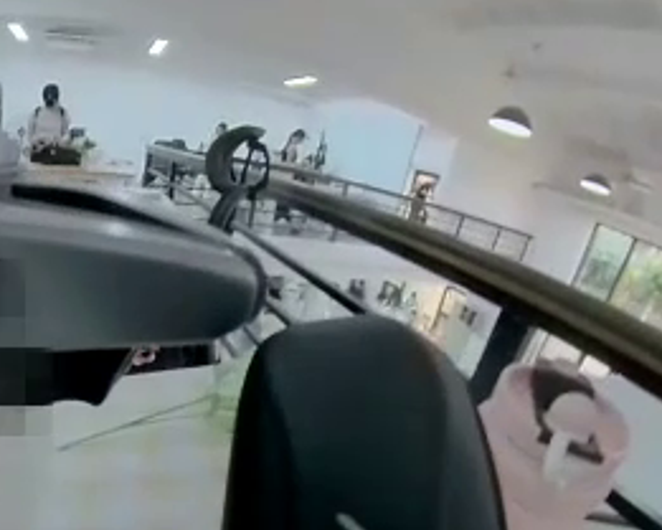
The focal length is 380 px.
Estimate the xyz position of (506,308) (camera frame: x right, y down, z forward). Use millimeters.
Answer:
(280, 60, 581)

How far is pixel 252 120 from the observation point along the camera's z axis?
627.1 cm

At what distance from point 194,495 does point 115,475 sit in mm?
99

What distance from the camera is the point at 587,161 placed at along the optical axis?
6.162 meters

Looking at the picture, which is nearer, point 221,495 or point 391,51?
point 221,495

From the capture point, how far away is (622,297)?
6.214 meters

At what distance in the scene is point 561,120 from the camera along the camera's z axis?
5.940 m

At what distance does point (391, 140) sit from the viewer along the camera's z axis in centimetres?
641.0

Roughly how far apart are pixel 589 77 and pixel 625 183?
222.6 centimetres

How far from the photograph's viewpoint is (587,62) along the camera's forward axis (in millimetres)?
4443

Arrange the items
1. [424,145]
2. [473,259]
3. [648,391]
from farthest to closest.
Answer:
[424,145], [473,259], [648,391]

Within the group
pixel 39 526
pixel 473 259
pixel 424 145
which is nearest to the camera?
pixel 39 526

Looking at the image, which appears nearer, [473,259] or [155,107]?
[473,259]

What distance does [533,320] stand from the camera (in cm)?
53.8

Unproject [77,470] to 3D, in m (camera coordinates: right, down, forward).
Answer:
(-0.304, 0.217, 0.364)

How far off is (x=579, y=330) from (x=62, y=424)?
2.365ft

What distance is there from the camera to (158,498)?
353 millimetres

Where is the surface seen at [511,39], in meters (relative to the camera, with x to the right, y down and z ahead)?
(2.262, -3.133, 4.769)

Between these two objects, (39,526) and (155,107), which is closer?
(39,526)

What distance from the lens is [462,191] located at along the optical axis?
21.387 feet

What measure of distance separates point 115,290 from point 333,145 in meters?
6.863

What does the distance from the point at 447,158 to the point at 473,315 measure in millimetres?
2693

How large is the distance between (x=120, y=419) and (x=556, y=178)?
7692 mm
